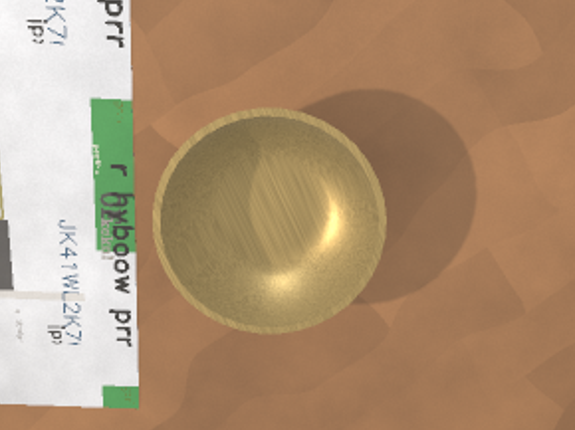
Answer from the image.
- Depth of the spot at pixel <568, 72> from the viewer?
A. 0.299 meters B. 0.156 meters C. 0.081 meters
- A
- What's the range from the camera to the spot at pixel <365, 397>?
A. 0.048 meters B. 0.175 meters C. 0.091 meters D. 0.336 meters
- D
- camera to the bowl near <268, 220> distance pls
A. 1.327 meters B. 0.310 meters C. 0.641 meters D. 2.746 meters
- B
- Guess how far the spot at pixel <316, 64> is from the lens.
A. 0.114 meters B. 0.071 meters C. 0.298 meters D. 0.185 meters
- C
- Depth to the spot at pixel <405, 238>, please.
A. 0.607 meters B. 0.165 meters C. 0.316 meters
- C
- How far is the spot at pixel <250, 429> from me, looking through this camera?
A. 0.339 meters B. 0.158 meters
- A
